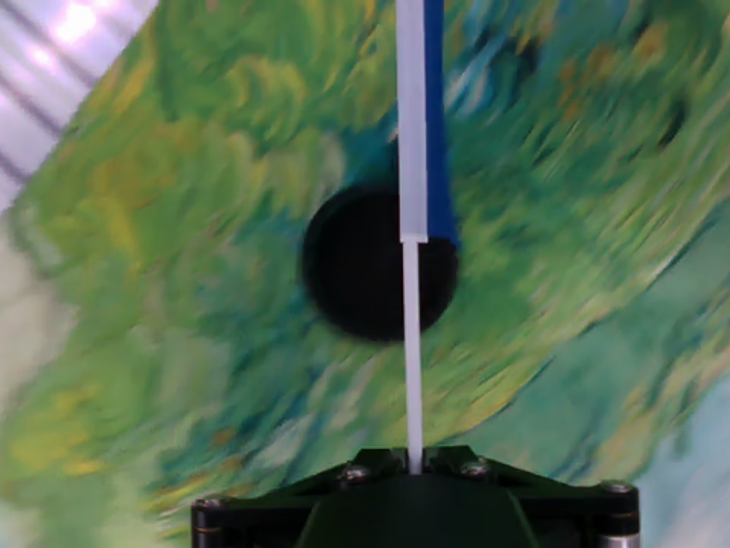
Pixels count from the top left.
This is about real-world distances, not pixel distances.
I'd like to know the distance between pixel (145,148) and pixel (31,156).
77 millimeters
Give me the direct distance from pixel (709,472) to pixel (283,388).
301 millimeters
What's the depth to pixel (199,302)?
476 millimeters
